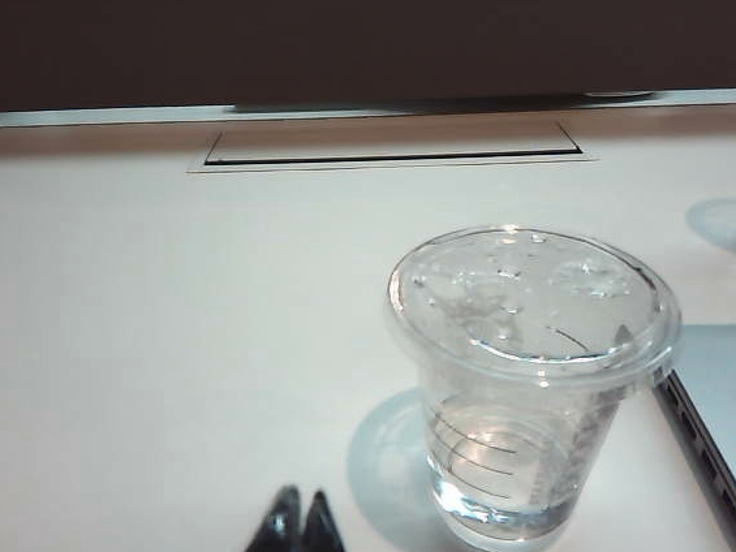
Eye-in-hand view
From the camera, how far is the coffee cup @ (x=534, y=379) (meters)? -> approximately 0.17 m
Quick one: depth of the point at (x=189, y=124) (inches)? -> approximately 28 in
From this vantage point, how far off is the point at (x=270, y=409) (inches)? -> approximately 12 in
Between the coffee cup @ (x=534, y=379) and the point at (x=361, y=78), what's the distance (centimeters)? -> approximately 57 cm
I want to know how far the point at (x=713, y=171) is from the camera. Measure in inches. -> approximately 22 in
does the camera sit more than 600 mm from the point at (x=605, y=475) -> no
